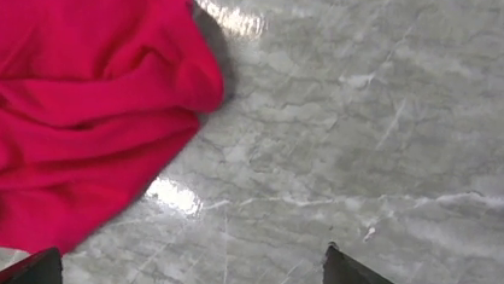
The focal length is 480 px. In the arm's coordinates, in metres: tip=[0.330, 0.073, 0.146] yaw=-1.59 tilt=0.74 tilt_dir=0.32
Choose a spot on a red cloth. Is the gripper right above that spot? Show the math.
Red cloth: at (0, 104)
Where the gripper would land: (268, 191)
Offset right in the picture ≈ -0.159 m
Offset up in the picture ≈ 0.050 m
Picture right, in the arm's axes = (cos(yaw), sin(yaw)) = (cos(-1.59), sin(-1.59)) = (-0.019, -1.000)
Picture up, in the arm's axes = (-sin(yaw), cos(yaw)) = (1.000, -0.019)
Move = offset right × picture right + offset up × picture up = -0.159 × (-0.019, -1.000) + 0.050 × (1.000, -0.019) = (0.053, 0.158) m
Target = tip + move = (0.330, 0.073) + (0.053, 0.158) = (0.383, 0.231) m
Distance to move = √(0.053² + 0.158²) = 0.167 m
Lined up (within 0.02 m)? 0.167 ≥ 0.02, so no
